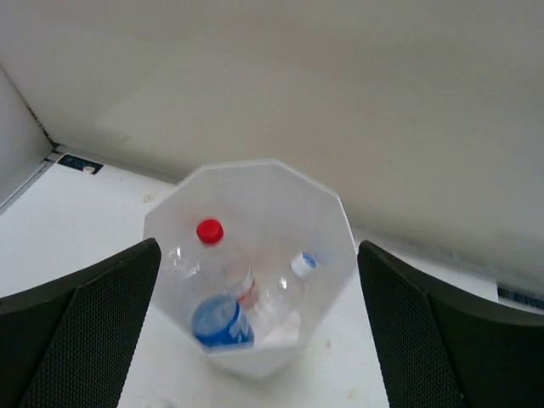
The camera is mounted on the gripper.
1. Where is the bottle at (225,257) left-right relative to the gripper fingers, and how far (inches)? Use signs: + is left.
2.3
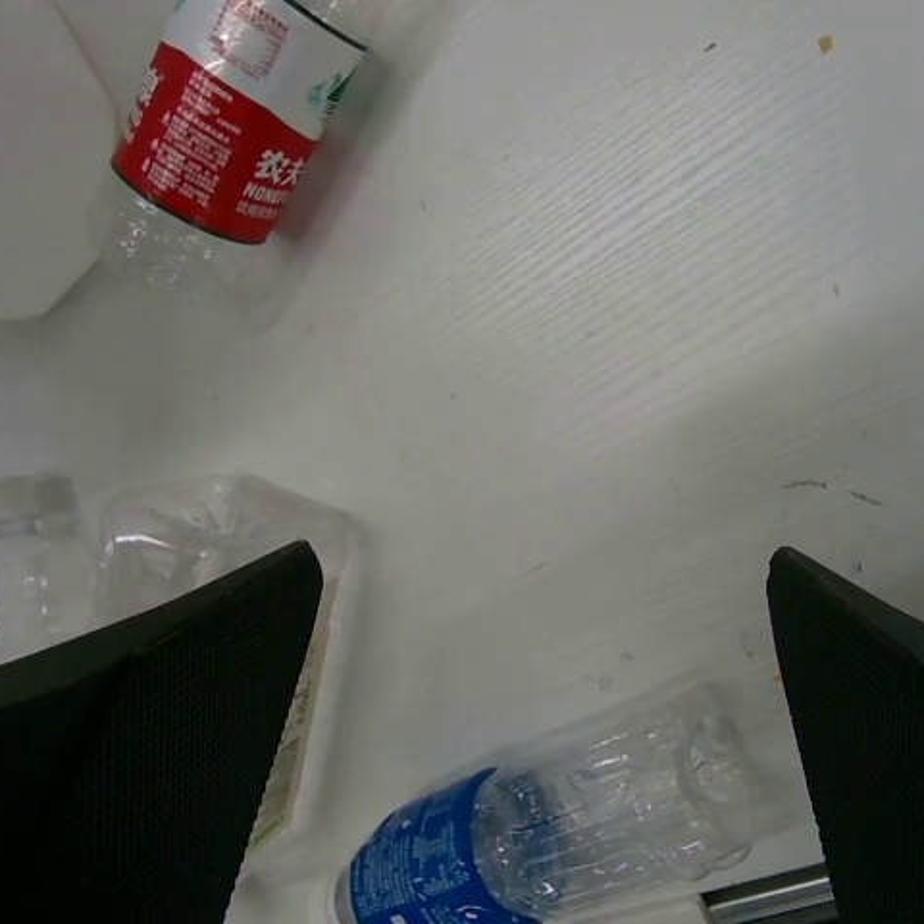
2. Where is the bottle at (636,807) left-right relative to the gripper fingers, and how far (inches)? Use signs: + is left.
-1.3
